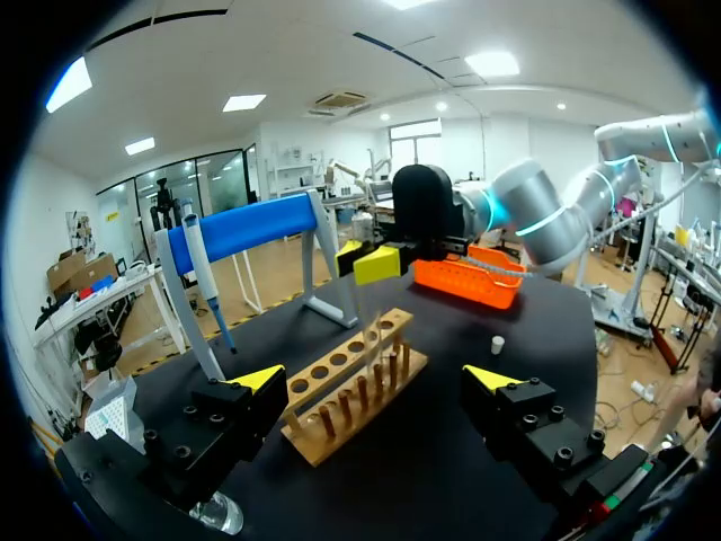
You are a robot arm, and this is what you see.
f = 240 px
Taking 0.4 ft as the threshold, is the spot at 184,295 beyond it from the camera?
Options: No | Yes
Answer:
Yes
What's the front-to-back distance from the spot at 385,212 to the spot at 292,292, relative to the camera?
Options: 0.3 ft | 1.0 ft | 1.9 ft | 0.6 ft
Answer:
1.0 ft
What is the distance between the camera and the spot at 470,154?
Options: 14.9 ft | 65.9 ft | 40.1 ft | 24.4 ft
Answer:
14.9 ft
